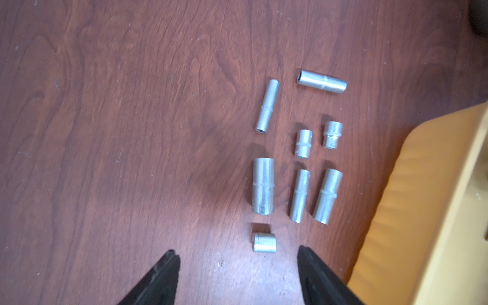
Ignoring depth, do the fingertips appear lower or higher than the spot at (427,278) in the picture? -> higher
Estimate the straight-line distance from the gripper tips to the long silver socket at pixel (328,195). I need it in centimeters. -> roughly 10.4cm
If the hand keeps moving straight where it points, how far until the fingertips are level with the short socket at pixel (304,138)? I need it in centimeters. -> roughly 8.7cm
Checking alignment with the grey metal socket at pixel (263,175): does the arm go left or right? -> right
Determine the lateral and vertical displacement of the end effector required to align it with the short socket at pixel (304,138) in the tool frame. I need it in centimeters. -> right 5.9cm, up 2.9cm
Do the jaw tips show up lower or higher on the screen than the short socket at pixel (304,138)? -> lower
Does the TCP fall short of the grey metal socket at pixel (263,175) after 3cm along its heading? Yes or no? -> yes
